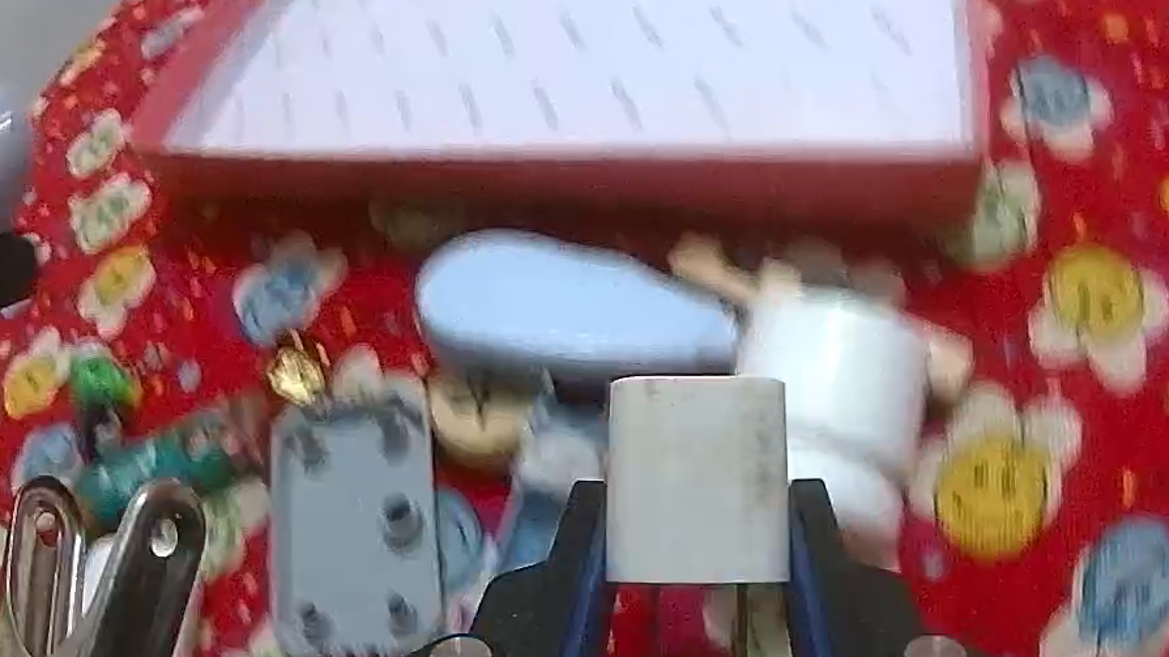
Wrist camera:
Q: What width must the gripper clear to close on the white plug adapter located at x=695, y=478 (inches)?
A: Approximately 1.0 inches.
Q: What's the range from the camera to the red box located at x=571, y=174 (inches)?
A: It's 7.9 inches away.
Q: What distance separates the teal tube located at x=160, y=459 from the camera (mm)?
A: About 189 millimeters.
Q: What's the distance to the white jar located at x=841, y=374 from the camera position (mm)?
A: Roughly 149 millimeters.
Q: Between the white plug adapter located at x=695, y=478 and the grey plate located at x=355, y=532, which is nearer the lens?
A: the white plug adapter
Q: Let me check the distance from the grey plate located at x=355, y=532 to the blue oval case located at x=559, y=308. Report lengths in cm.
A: About 7.5 centimeters apart.
